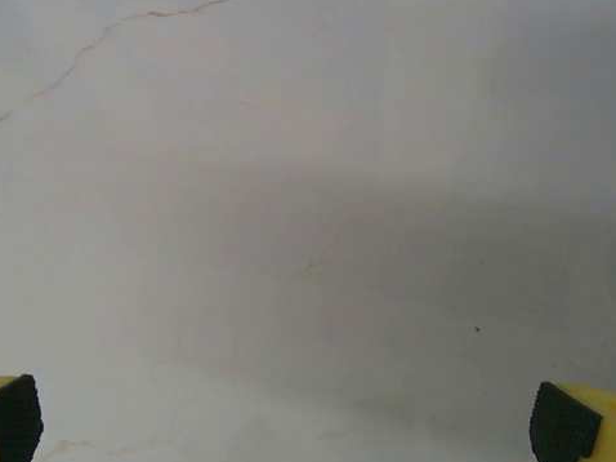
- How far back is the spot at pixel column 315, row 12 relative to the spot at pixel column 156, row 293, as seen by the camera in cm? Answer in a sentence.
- The depth gap between the spot at pixel column 156, row 293 and the farther spot at pixel column 315, row 12 is 4.3cm.
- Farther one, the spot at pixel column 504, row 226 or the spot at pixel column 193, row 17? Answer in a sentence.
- Comparing the spot at pixel column 504, row 226 with the spot at pixel column 193, row 17, the object at greater depth is the spot at pixel column 193, row 17.
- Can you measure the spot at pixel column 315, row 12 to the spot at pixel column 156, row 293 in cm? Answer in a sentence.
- The direct distance between the spot at pixel column 315, row 12 and the spot at pixel column 156, row 293 works out to 15.5cm.
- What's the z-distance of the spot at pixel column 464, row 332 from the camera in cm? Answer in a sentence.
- The spot at pixel column 464, row 332 is at a depth of 18.6cm.
